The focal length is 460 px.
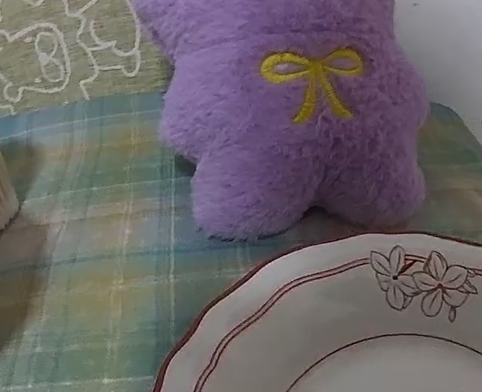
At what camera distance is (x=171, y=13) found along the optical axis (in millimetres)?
207

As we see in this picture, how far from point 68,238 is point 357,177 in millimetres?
143

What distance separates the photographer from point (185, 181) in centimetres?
25.6

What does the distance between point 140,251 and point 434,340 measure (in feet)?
0.445

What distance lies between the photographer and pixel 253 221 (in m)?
0.204

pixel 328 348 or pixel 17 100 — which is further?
pixel 17 100

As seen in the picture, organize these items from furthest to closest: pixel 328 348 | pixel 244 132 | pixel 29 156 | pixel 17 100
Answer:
pixel 17 100, pixel 29 156, pixel 244 132, pixel 328 348

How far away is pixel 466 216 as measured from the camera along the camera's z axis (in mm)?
228

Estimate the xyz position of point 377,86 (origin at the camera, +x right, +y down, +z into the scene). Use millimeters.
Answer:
(60, -50, 194)

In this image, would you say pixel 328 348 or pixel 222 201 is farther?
pixel 222 201

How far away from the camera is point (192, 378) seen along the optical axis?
12.2 cm

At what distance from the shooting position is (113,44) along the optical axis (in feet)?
1.007

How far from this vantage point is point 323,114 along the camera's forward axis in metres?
0.189

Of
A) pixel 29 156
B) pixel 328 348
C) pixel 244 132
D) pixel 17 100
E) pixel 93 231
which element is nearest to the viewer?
pixel 328 348

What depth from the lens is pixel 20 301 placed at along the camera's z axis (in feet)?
0.622

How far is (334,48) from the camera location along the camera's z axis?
0.189m

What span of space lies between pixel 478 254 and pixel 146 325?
0.135 m

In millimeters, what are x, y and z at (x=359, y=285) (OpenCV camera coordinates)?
(43, 30, 158)

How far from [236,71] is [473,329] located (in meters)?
0.138

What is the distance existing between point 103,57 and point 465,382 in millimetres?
295

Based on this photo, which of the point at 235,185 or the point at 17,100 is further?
the point at 17,100

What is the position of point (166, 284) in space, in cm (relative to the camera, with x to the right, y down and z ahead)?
(-3.2, 3.8, 19.5)

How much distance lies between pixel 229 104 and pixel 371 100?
6.1cm
